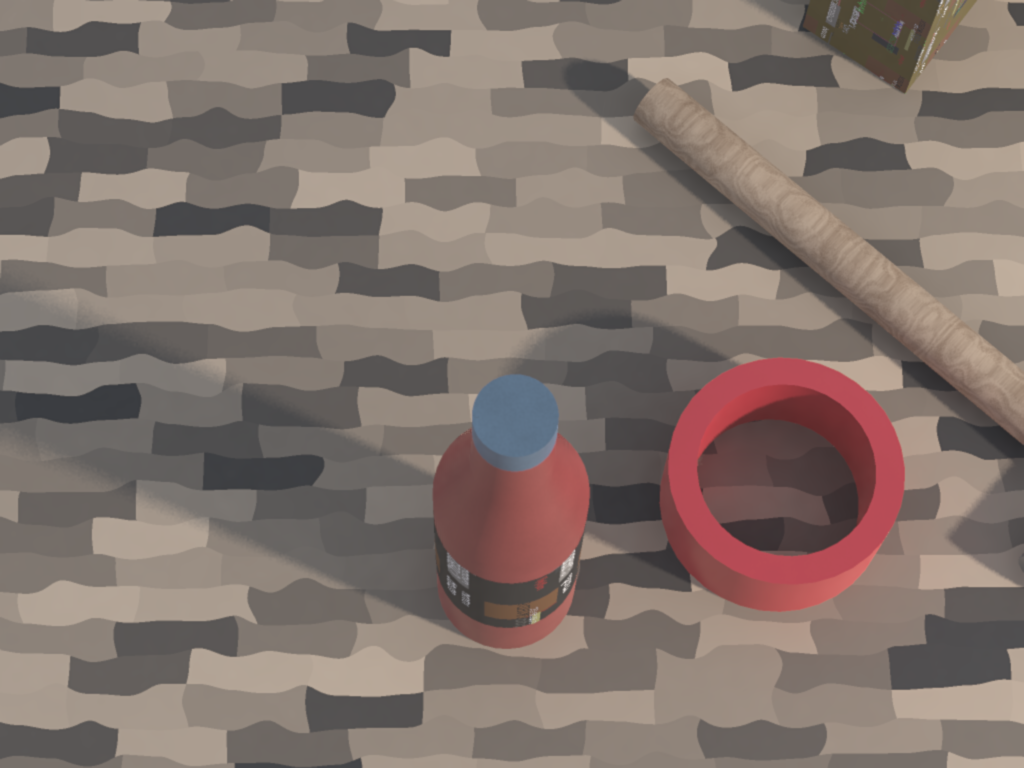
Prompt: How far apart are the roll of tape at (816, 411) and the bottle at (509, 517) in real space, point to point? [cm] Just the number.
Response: 21.8

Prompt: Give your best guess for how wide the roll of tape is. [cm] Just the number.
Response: 9.9

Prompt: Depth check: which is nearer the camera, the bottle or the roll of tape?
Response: bottle

